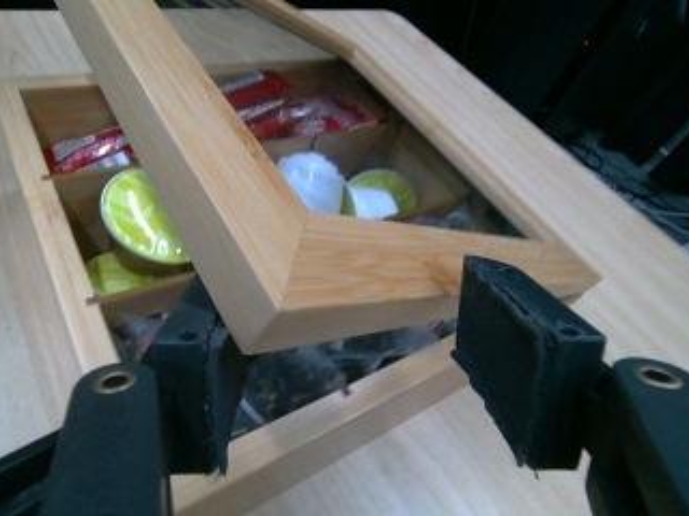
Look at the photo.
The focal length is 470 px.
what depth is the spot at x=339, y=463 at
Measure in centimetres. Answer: ~22.8cm
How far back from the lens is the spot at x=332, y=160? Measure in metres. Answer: ~0.287m
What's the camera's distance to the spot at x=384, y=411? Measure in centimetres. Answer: ~19.4cm
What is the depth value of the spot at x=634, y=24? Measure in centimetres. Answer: ~135.8cm
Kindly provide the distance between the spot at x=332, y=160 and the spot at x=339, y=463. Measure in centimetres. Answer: ~17.1cm
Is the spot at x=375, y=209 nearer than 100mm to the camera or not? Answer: Nope
